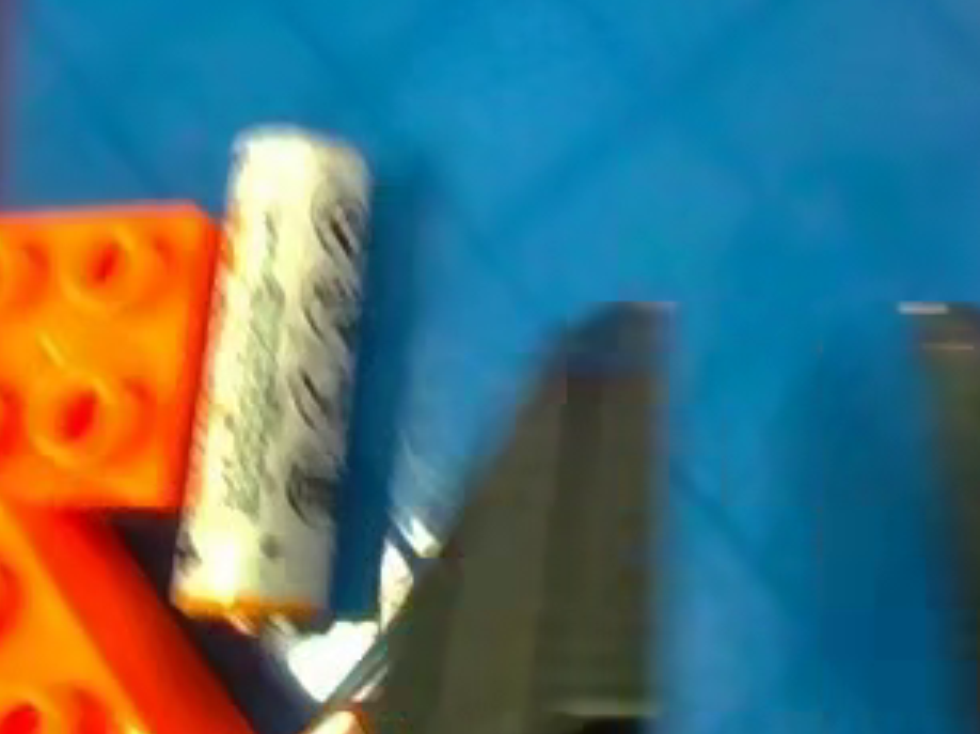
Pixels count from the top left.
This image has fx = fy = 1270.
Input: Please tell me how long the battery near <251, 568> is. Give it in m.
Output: Approximately 0.051 m.
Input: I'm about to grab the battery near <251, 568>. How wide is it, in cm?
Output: Approximately 1.5 cm.
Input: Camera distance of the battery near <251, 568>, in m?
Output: Approximately 0.121 m.
